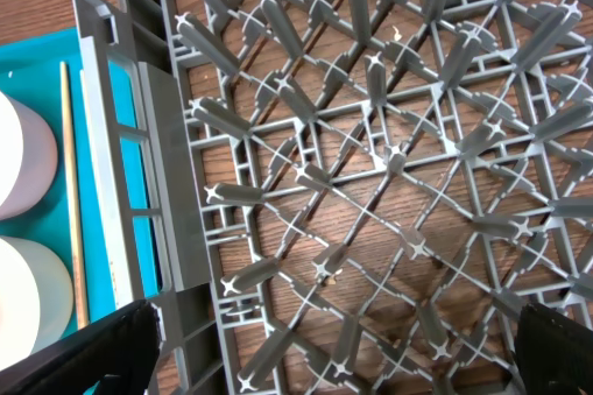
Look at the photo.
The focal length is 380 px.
[request] how far away is the thin wooden chopstick from the camera in this shot
A. 68.6 centimetres
B. 32.4 centimetres
[reply] B
[request] Which way must you shift to be aligned with the thin wooden chopstick: left or right?
A. right
B. left
[reply] B
[request] What is the remaining forward travel for the fingers to reach the white bowl located at (11, 145)?
A. 19.4 centimetres
B. 13.0 centimetres
C. 29.1 centimetres
D. 43.7 centimetres
[reply] A
[request] Say whether the arm needs to shift left or right to align with the white bowl located at (11, 145).
A. left
B. right
[reply] A
